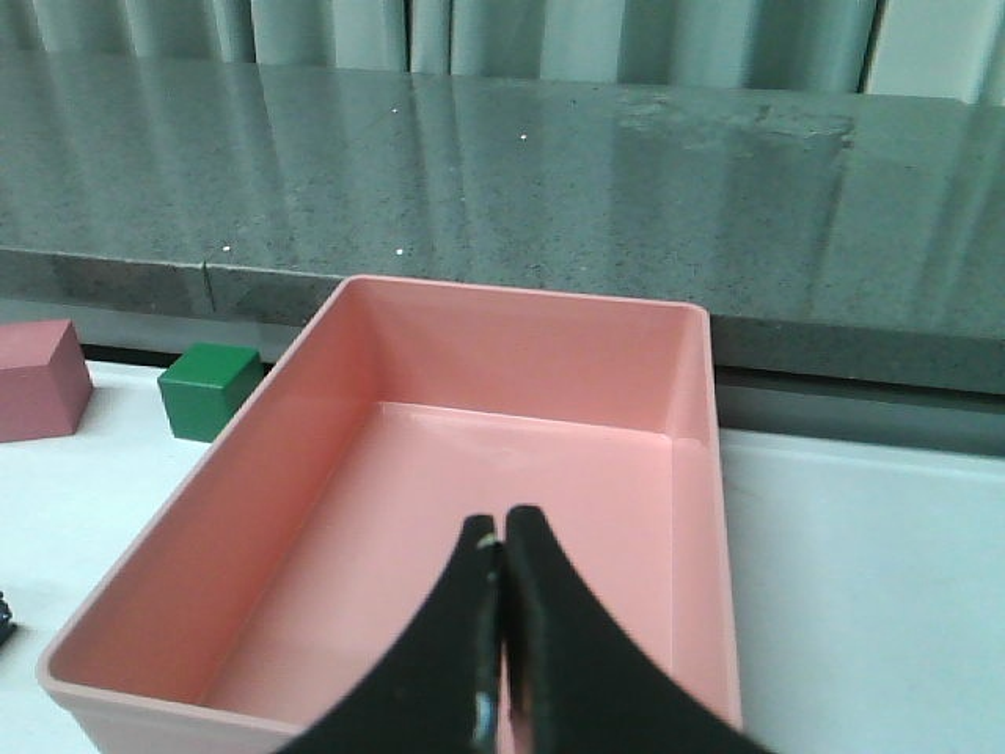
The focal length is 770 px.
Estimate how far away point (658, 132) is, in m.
0.84
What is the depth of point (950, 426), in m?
0.53
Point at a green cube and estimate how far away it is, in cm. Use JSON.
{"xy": [204, 388], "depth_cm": 50.4}
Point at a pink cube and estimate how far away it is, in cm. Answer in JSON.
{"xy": [47, 385], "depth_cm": 51.0}
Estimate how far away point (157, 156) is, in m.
0.73
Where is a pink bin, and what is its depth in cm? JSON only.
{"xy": [427, 404], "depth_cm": 56.1}
